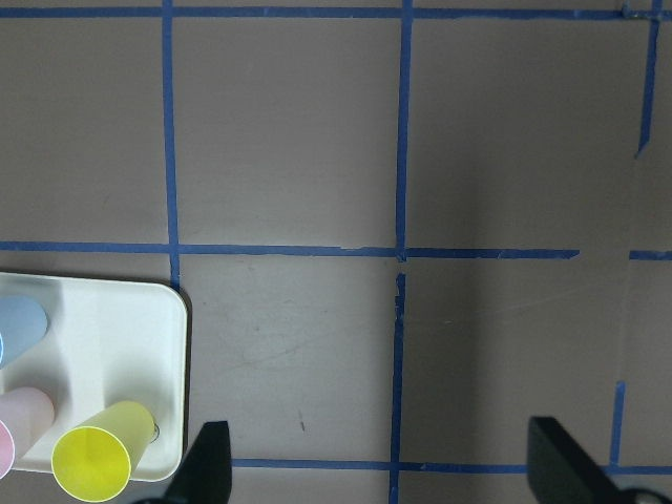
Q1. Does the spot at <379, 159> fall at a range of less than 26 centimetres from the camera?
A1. No.

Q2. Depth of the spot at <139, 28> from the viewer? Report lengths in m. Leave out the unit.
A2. 0.475

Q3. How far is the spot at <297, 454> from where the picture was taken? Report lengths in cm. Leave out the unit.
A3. 55.2

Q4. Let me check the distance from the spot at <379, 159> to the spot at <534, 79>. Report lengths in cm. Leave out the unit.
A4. 16.9

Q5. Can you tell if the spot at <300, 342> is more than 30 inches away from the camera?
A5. No.

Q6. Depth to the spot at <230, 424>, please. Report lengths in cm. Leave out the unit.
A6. 54.8

